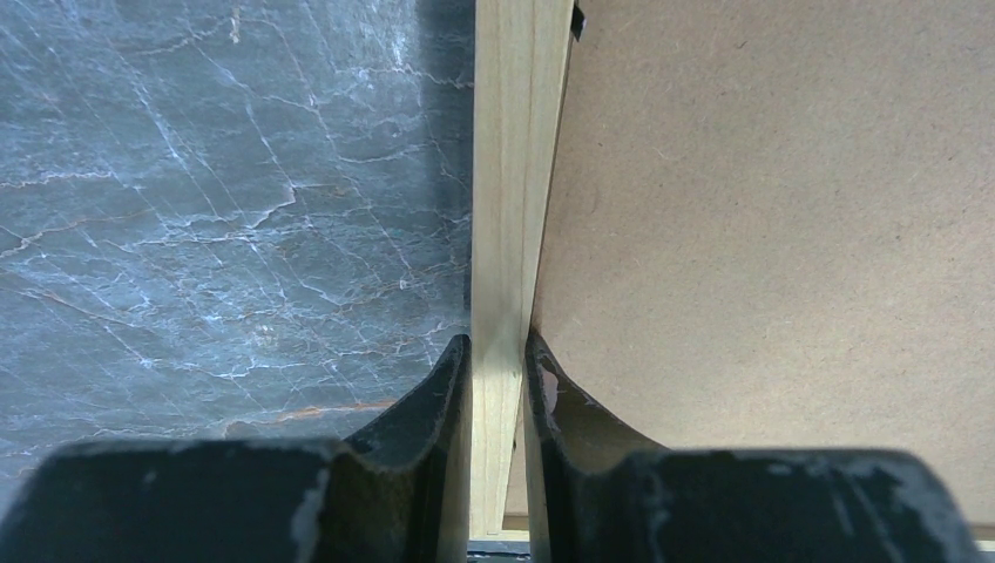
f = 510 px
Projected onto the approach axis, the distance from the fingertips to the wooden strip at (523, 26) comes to 0.2 in.
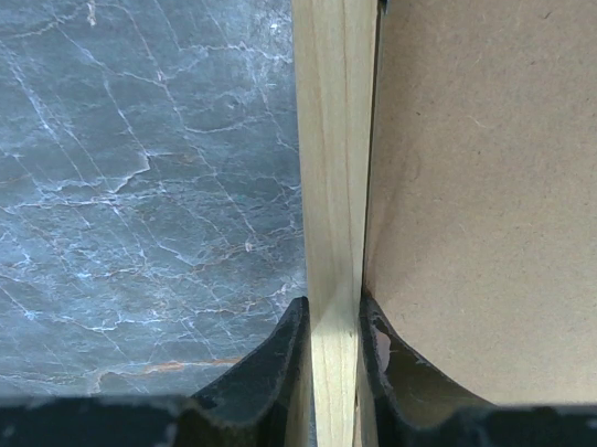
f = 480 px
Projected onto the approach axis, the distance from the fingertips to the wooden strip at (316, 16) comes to 0.3 in.
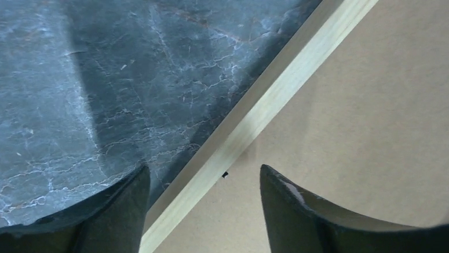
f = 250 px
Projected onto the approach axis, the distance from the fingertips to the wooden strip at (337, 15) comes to 1.7 in.
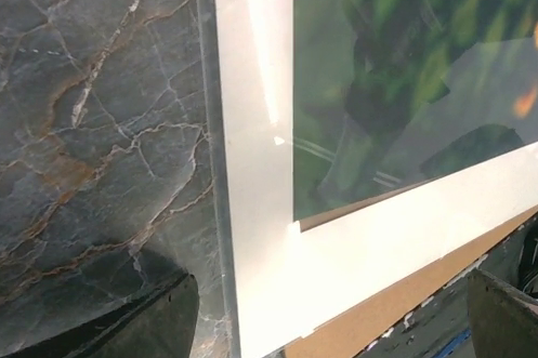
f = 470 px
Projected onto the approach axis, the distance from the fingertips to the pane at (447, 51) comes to 3.8 in.
